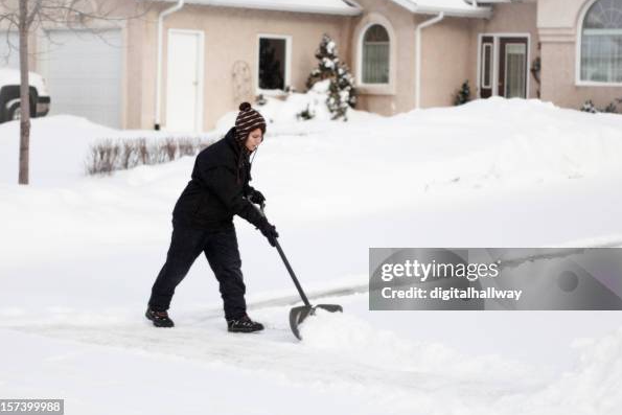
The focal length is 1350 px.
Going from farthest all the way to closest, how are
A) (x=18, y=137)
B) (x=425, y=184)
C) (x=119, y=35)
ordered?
(x=119, y=35)
(x=18, y=137)
(x=425, y=184)

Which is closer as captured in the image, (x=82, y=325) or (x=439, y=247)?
(x=82, y=325)

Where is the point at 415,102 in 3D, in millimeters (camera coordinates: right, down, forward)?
(2250, -2250, 29016)

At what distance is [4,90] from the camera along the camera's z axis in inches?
1032

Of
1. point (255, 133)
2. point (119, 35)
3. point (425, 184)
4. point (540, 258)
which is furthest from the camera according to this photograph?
point (119, 35)

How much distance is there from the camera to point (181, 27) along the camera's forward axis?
2731 cm

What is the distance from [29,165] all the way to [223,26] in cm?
833

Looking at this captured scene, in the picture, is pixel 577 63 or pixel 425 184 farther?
pixel 577 63

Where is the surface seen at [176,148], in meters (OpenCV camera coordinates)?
(-2.08, -0.90, 20.83)

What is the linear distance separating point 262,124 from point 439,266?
382 centimetres

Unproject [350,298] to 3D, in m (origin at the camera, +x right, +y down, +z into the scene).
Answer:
(0.33, 0.76, 11.27)

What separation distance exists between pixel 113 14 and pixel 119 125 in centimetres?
226

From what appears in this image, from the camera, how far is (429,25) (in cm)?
2925

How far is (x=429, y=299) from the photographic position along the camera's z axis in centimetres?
1130

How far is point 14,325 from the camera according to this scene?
984 cm

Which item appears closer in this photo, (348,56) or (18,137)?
(18,137)

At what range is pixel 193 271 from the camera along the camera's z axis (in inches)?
499

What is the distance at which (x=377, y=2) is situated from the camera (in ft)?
97.5

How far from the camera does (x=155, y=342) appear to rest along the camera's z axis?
365 inches

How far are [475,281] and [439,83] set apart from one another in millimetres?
17824

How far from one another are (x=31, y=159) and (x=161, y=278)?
1188 cm

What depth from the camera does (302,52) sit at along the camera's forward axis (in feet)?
97.1

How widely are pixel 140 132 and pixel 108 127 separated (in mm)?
2168
